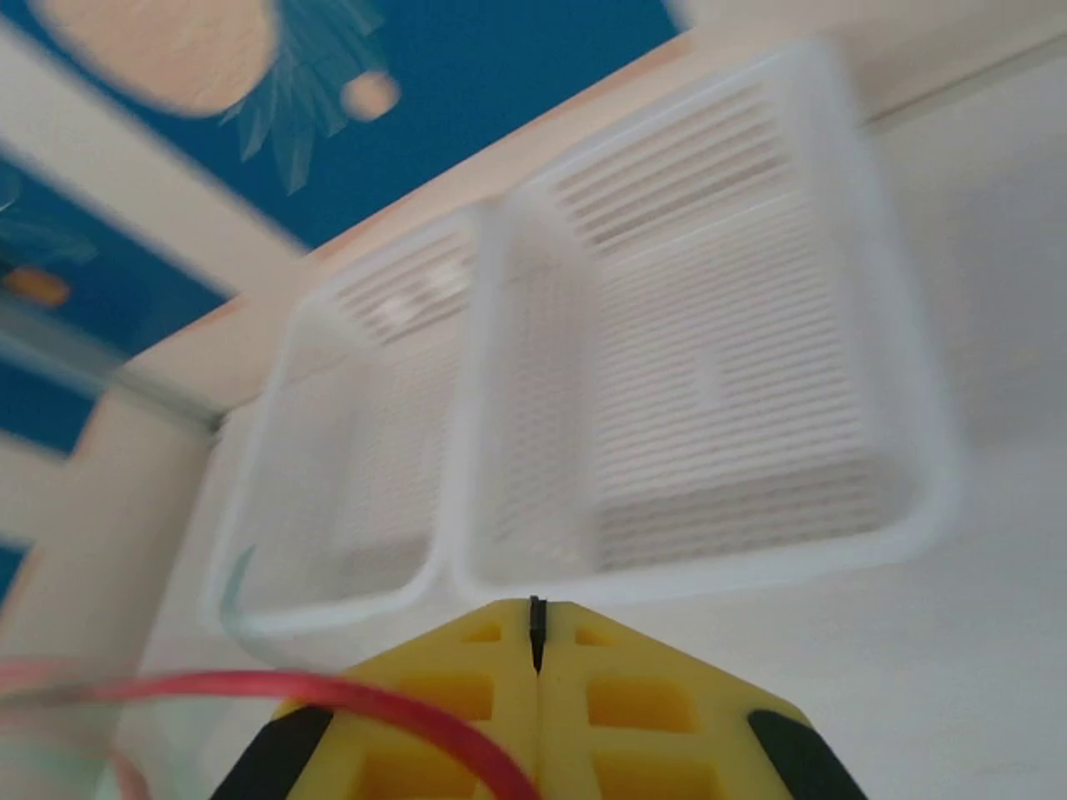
How far back from the lens is the white basket at (709,412)? Tell me briefly. About 439 mm from the camera.
How broad is the white basket at (709,412)? Tell me briefly. About 257 mm, judging by the image.
